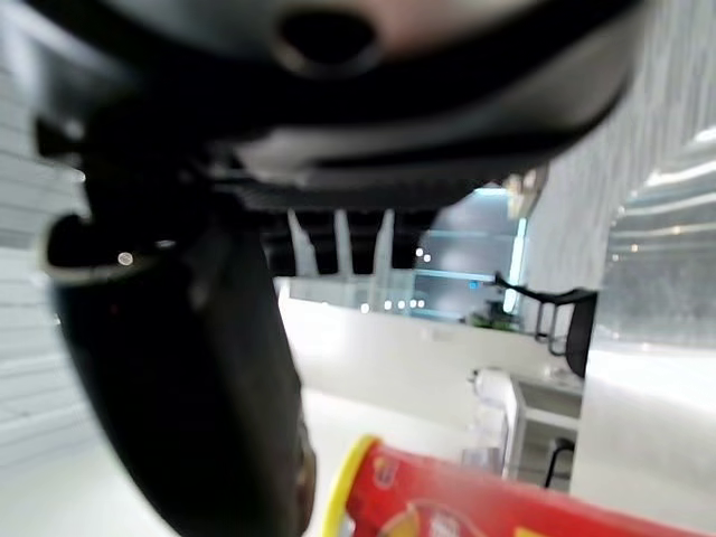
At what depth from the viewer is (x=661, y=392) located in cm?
25.5

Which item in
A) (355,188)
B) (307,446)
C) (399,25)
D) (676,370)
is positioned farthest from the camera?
(676,370)

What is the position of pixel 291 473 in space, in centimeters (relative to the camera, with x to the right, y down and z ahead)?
(-1.7, 4.9, 8.4)

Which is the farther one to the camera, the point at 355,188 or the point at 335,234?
the point at 335,234

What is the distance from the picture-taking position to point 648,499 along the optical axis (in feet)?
0.809

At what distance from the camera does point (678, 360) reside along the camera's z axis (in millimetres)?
244

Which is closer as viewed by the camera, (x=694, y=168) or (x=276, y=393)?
(x=276, y=393)

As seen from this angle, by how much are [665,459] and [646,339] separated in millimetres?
93

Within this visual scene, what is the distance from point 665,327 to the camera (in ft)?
0.862

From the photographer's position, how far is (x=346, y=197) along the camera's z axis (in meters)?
0.071

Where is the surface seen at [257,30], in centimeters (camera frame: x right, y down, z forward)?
(-1.3, -3.2, 4.3)

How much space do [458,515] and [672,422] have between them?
0.695 ft

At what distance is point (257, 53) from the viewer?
0.146ft

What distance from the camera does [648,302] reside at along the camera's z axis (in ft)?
0.948

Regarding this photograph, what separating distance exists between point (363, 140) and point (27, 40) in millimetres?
46

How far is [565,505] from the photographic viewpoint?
0.435ft

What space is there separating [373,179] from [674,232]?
0.329 metres

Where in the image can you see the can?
(491,502)
